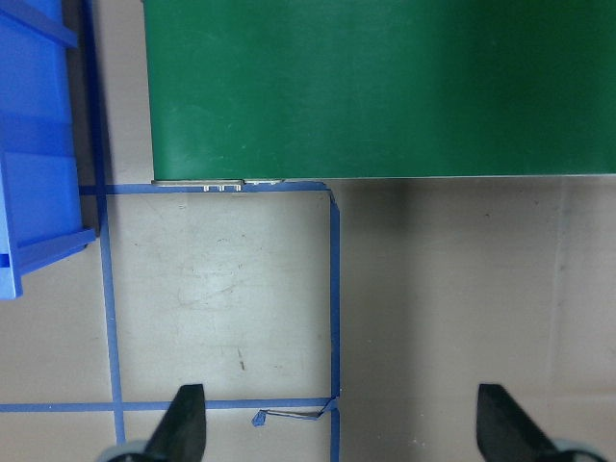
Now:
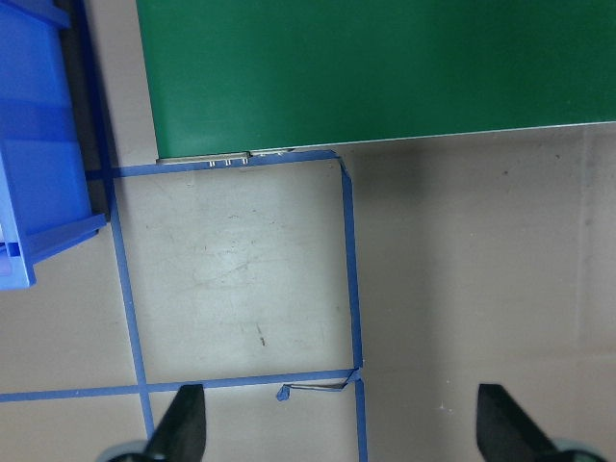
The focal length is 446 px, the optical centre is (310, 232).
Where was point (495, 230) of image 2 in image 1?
[474, 269]
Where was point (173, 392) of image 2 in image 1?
[148, 410]
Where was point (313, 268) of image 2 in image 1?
[297, 295]
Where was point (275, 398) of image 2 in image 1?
[251, 424]
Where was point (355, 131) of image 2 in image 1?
[347, 167]
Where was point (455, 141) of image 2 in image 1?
[441, 181]
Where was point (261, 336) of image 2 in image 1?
[241, 360]
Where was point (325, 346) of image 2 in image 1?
[304, 373]
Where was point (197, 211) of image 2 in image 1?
[187, 232]
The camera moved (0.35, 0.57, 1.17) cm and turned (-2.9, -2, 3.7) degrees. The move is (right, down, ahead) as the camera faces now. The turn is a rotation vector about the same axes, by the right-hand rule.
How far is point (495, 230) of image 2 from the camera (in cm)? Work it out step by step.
Same point in image 1: (474, 269)
Lens distortion: small
With the camera's turn undone = (474, 269) rotated by (2.9, 2, -3.7) degrees = (493, 235)
Shift in y = 235 - 230 = 5 px, too small to triangulate
Depth by eye ≈ 46.0 cm
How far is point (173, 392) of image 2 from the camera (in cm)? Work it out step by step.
Same point in image 1: (148, 410)
Lens distortion: small
With the camera's turn undone = (148, 410) rotated by (2.9, 2, -3.7) degrees = (179, 392)
Shift in x = 179 - 173 = 6 px, too small to triangulate
Depth by eye ≈ 49.6 cm
